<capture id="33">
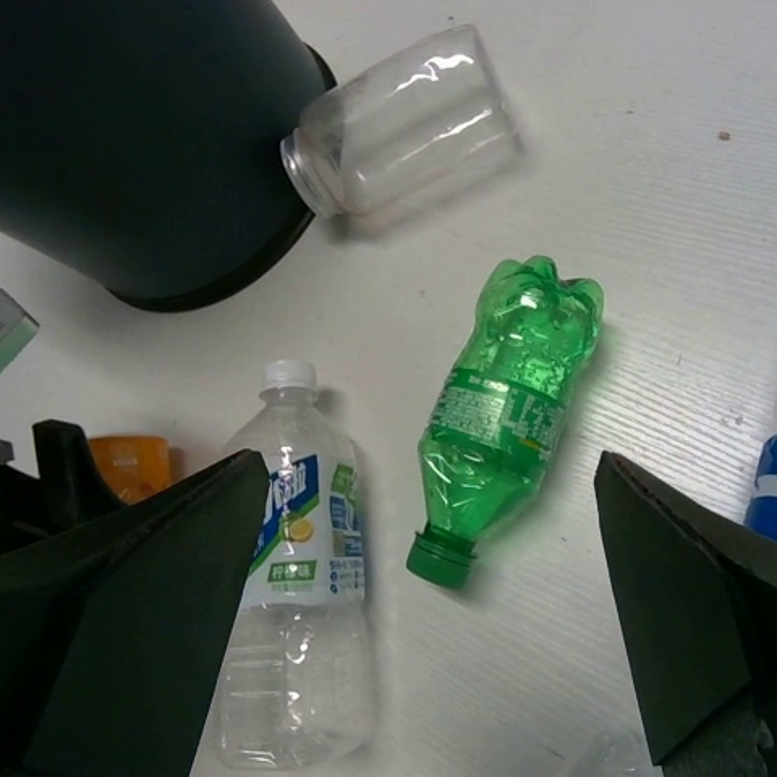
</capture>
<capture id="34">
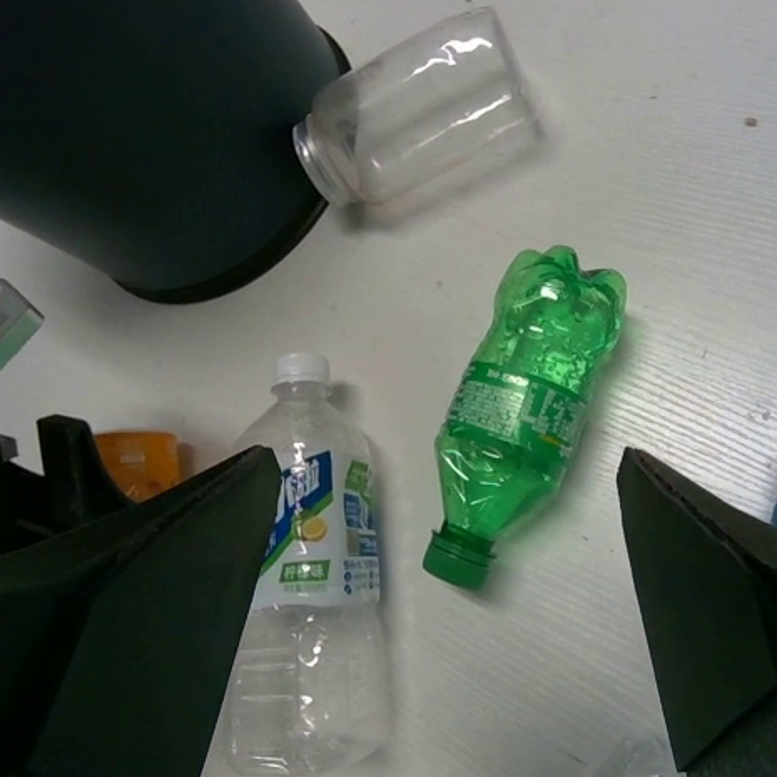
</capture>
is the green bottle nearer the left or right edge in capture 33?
right

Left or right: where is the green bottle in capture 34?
right

